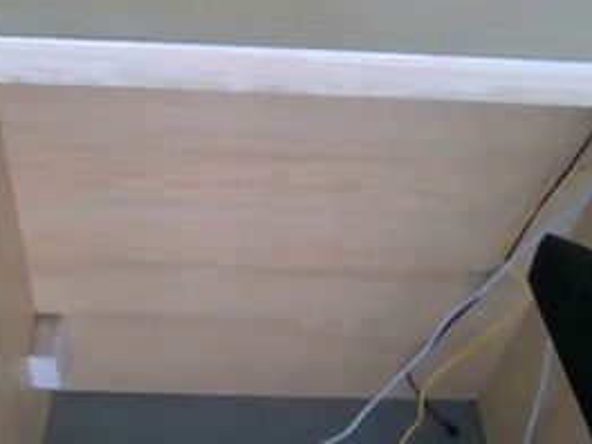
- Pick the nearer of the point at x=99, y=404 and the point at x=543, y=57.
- From the camera's viewpoint, the closer of the point at x=99, y=404 and the point at x=543, y=57 is the point at x=543, y=57.
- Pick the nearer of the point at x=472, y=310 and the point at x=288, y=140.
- From the camera's viewpoint, the closer of the point at x=472, y=310 and the point at x=288, y=140 is the point at x=288, y=140.
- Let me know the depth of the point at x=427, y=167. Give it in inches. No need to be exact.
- From where the picture was taken, the point at x=427, y=167 is about 38 inches away.
